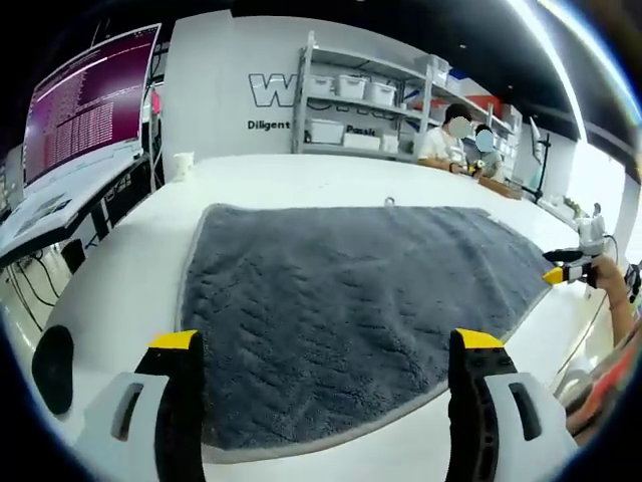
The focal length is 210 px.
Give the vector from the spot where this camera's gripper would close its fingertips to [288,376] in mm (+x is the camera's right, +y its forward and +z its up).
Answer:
(-21, -7, -37)

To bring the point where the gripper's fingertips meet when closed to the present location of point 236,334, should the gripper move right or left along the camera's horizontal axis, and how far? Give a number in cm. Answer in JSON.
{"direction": "left", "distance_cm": 6.3}

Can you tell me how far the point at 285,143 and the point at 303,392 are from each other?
2.758 m

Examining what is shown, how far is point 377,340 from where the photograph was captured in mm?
148

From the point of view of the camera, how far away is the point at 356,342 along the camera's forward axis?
0.481ft

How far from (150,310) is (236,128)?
265.0 centimetres

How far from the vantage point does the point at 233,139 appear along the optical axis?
7.298 ft

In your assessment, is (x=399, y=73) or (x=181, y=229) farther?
(x=399, y=73)

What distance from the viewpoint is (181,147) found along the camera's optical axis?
6.323 feet

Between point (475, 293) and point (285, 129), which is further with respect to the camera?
point (285, 129)

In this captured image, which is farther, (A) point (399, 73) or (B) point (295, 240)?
(A) point (399, 73)

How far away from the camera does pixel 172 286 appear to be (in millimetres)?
182

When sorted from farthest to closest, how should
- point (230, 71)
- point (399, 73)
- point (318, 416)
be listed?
1. point (399, 73)
2. point (230, 71)
3. point (318, 416)

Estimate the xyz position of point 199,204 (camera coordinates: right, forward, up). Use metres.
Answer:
(-0.258, 0.376, 0.075)

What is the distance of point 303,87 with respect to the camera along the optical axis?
167.9 centimetres

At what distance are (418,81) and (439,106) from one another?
675 millimetres

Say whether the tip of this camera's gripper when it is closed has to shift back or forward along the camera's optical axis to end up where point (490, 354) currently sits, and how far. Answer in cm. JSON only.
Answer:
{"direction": "back", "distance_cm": 5.9}

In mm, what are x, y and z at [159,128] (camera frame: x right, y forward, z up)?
(-1874, 1601, 1279)

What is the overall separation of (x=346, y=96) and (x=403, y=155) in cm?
107.0

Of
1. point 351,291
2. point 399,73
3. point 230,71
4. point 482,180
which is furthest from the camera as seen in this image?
point 399,73

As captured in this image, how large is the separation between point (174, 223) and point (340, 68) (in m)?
2.901

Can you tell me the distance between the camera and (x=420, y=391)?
4.41 inches

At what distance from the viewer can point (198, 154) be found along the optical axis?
2.090 m

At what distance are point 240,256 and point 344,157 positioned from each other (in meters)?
0.972

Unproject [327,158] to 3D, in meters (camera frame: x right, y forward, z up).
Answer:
(0.011, 0.978, 0.401)

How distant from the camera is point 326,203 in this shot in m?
0.419

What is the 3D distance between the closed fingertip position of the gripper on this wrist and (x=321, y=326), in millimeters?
34
